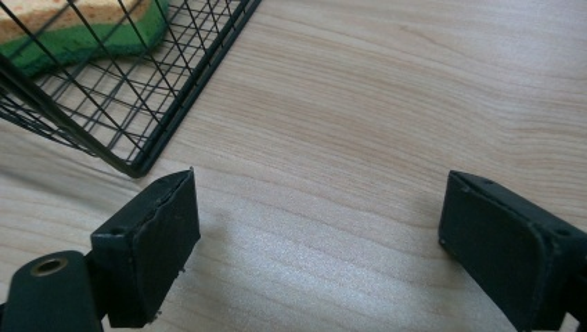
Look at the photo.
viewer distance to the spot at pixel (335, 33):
15 centimeters
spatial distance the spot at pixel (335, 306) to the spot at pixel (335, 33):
12 centimeters
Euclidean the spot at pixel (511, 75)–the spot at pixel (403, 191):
8 centimeters
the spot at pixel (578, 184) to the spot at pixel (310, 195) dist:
9 centimeters
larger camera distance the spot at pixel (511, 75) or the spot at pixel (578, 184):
the spot at pixel (511, 75)
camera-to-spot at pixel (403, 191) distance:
11 centimeters
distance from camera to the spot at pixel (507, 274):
6 centimeters
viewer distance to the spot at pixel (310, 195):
11 centimeters
